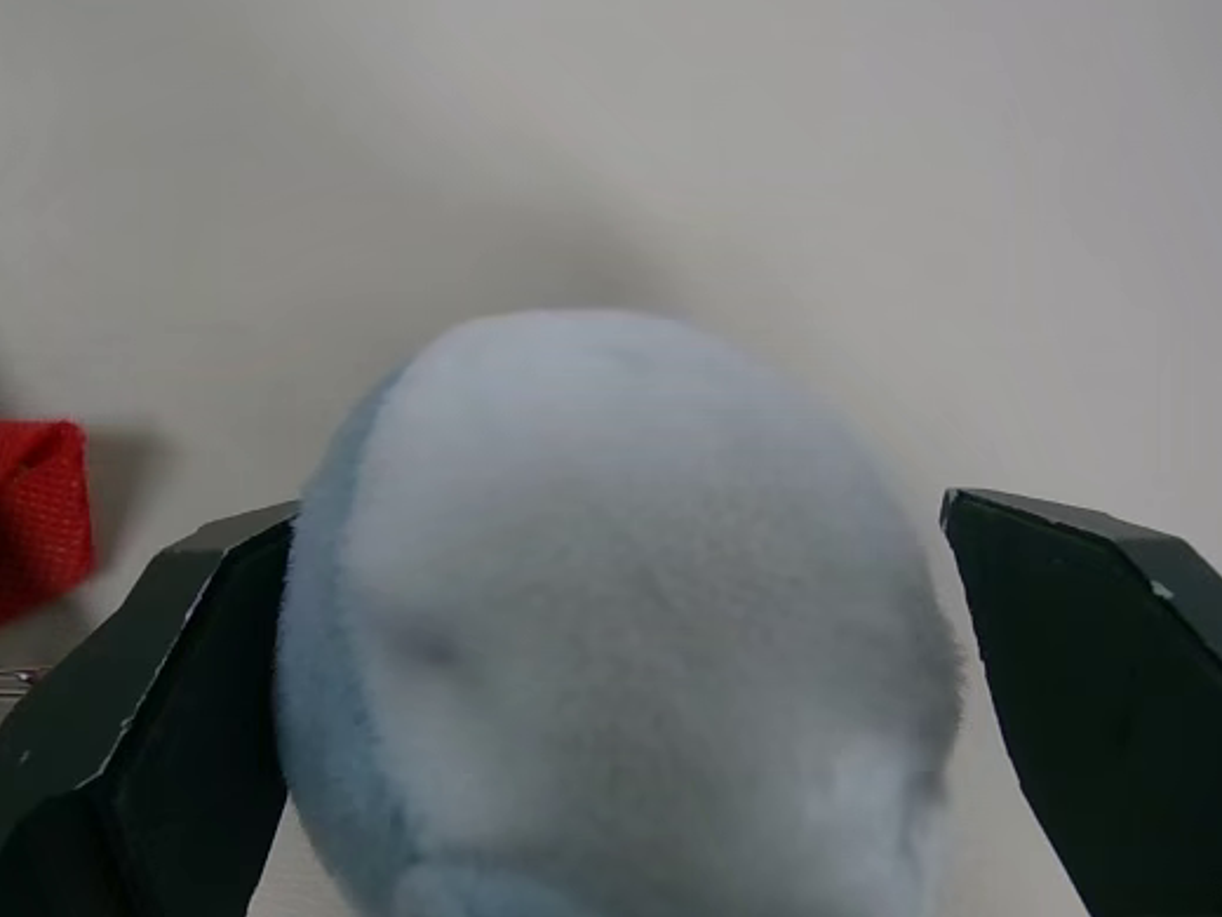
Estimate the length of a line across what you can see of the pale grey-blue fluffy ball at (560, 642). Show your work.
Real span ≈ 5.9 cm
Edges: (282, 598), (959, 706)
Span in pixels = √((959 − 282)² + (706 − 598)²) = 686 px
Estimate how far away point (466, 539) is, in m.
0.076
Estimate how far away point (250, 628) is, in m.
0.075
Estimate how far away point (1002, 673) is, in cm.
9.0
